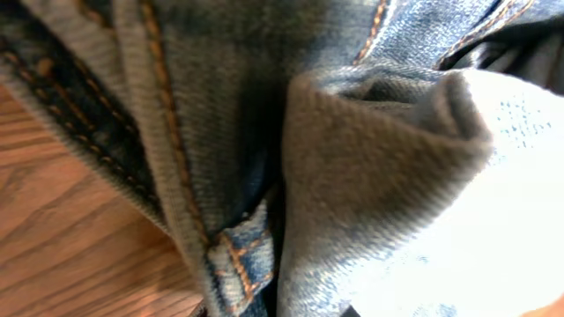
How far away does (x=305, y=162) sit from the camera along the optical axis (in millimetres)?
72

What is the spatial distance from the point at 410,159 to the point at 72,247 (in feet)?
0.450

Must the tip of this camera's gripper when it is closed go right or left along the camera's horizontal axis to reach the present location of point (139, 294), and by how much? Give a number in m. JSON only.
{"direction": "left", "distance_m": 0.070}

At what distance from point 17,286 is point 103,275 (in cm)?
3.1

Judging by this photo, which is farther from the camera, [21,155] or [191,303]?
[191,303]

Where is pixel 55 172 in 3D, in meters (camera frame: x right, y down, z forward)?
(-0.088, 0.005, 0.109)

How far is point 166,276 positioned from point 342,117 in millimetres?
124

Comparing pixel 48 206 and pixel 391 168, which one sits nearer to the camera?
pixel 391 168

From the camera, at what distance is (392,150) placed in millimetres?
57

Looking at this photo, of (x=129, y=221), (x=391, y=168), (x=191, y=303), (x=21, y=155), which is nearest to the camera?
(x=391, y=168)

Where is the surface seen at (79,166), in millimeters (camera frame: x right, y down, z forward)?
(-80, 3, 111)

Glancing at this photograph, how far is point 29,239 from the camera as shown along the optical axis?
0.114 meters

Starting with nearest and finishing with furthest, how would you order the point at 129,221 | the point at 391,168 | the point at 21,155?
the point at 391,168 → the point at 21,155 → the point at 129,221

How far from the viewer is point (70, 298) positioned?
0.128 metres

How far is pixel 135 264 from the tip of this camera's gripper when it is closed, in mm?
80

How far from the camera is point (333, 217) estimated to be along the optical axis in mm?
70

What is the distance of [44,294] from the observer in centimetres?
12.4

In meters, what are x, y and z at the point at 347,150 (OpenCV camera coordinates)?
(0.014, -0.002, 0.064)

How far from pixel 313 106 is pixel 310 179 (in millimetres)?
18

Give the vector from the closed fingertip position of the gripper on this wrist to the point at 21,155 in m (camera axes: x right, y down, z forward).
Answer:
(-0.095, -0.035, 0.008)

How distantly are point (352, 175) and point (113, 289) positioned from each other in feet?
0.432

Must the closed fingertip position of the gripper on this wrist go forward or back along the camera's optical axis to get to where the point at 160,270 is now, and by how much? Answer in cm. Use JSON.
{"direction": "forward", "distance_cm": 4.4}

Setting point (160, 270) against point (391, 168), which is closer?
point (391, 168)

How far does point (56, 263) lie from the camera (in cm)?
12.1

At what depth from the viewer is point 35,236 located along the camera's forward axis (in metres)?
0.115

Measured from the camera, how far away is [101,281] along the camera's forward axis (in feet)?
0.429
